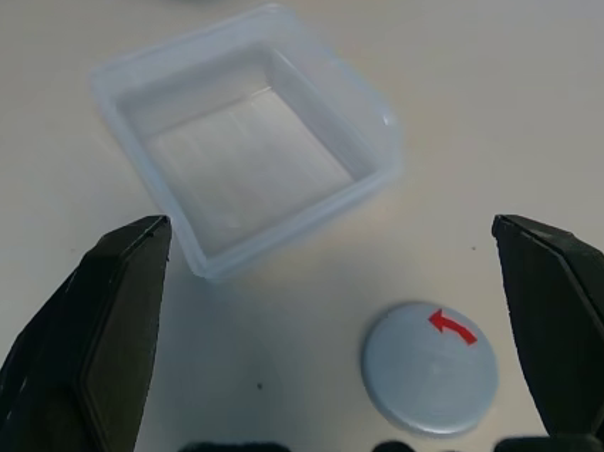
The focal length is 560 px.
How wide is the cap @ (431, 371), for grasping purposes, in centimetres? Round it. I'd put it at 5 centimetres.
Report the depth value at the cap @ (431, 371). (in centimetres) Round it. That's 22 centimetres.
